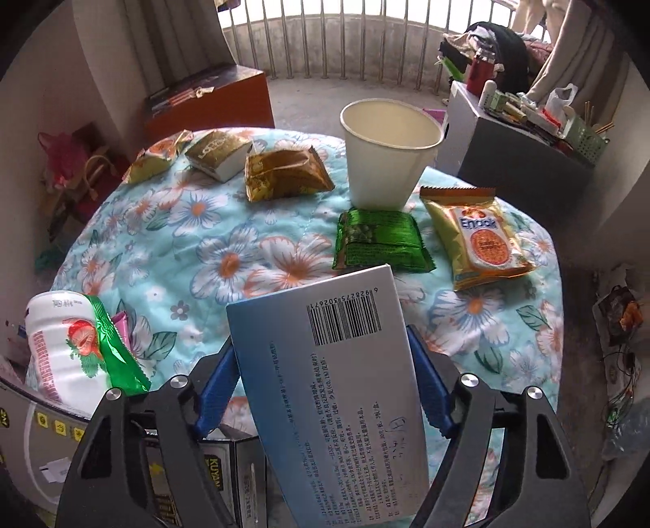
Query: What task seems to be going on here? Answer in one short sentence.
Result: The gripper seems to be picking up or moving a blue and white box over a table of packaged goods.
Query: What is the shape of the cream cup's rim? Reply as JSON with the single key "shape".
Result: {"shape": "round"}
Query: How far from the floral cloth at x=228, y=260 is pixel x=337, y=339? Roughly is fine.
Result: roughly 14 cm
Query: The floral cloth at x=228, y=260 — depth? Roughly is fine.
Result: roughly 19 cm
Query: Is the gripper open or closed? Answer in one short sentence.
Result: The gripper's jaws are open, with something between them.
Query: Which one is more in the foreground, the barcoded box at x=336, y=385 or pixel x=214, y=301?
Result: the barcoded box at x=336, y=385
